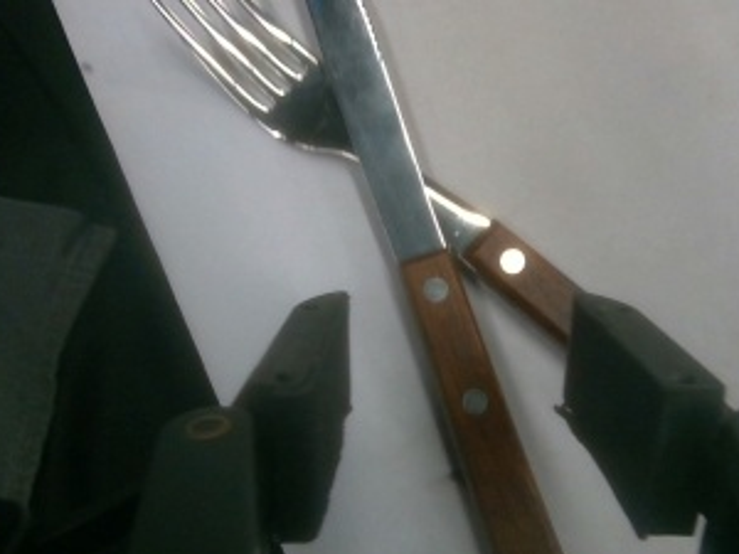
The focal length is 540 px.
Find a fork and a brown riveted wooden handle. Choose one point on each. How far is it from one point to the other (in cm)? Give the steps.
Fork: at (259, 65), depth: about 14.9 cm
Brown riveted wooden handle: at (493, 461), depth: about 12.4 cm
Difference across the image: about 12.0 cm
Depth difference = 14.9 - 12.4 = 2.5 cm
Distance = sqrt(difference across the image^2 + depth difference^2) = sqrt(12.0^2 + 2.5^2) = 12.3 cm
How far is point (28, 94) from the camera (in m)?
0.212
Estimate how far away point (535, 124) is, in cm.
14.7
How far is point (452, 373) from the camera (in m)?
0.127
